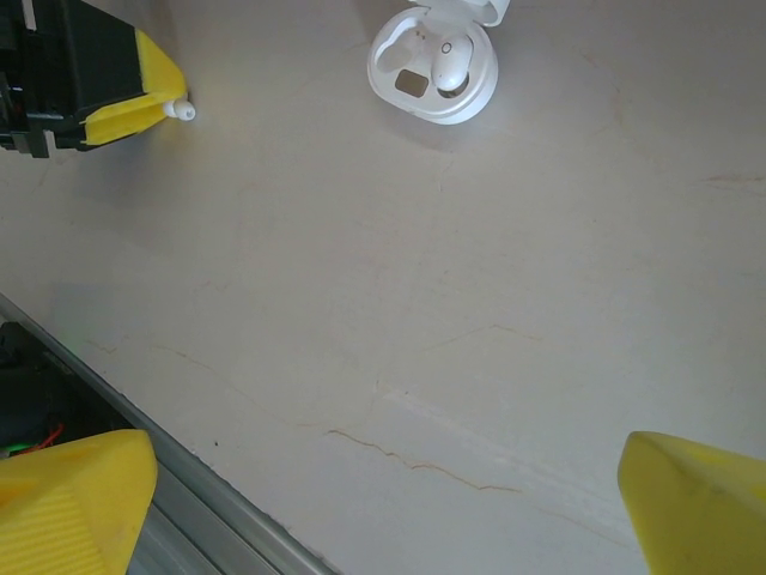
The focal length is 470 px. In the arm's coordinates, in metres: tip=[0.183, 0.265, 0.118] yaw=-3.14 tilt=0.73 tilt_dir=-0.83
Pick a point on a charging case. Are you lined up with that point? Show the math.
Charging case: at (402, 50)
Where the gripper would land if lowered straight down: (526, 384)
Offset right in the image: about -0.046 m
Offset up in the image: about 0.139 m
Image right, in the arm's axes = (cos(yaw), sin(yaw)) = (cos(-3.14), sin(-3.14)) = (-1.000, -0.002)
Image up, in the arm's axes = (-sin(yaw), cos(yaw)) = (0.002, -1.000)
Move = offset right * image right + offset up * image up = -0.046 * (-1.000, -0.002) + 0.139 * (0.002, -1.000) = (0.046, -0.139) m
Target = tip + move = (0.183, 0.265) + (0.046, -0.139) = (0.229, 0.126) m
Length of the move = sqrt(0.046^2 + (-0.139)^2) = 0.146 m
Lined up (within 0.02 m)? 0.146 >= 0.02, so no
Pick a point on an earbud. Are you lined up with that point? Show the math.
Earbud: at (453, 59)
Where the gripper would land if lowered straight down: (526, 384)
Offset right in the image: about -0.021 m
Offset up in the image: about 0.125 m
Image right, in the arm's axes = (cos(yaw), sin(yaw)) = (cos(-3.14), sin(-3.14)) = (-1.000, -0.002)
Image up, in the arm's axes = (-sin(yaw), cos(yaw)) = (0.002, -1.000)
Move = offset right * image right + offset up * image up = -0.021 * (-1.000, -0.002) + 0.125 * (0.002, -1.000) = (0.021, -0.125) m
Target = tip + move = (0.183, 0.265) + (0.021, -0.125) = (0.204, 0.140) m
Length of the move = sqrt(0.021^2 + (-0.125)^2) = 0.127 m
Lined up (within 0.02 m)? 0.127 >= 0.02, so no
